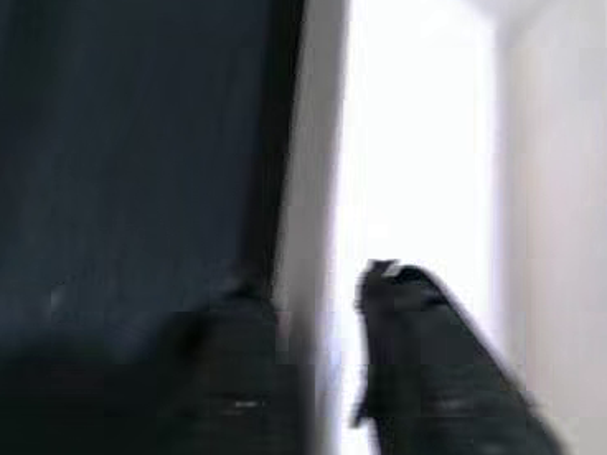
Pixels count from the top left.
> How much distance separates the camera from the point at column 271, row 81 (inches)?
5.7 inches from the camera.
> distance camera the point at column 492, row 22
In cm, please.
Maybe 18.6 centimeters.
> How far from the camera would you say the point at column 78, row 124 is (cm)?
It's 12.3 centimeters away.
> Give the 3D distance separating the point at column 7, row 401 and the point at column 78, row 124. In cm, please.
About 5.1 centimeters, straight-line.
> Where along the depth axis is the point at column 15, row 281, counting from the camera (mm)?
Close to 102 millimeters.
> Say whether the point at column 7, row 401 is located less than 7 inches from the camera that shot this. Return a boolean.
True
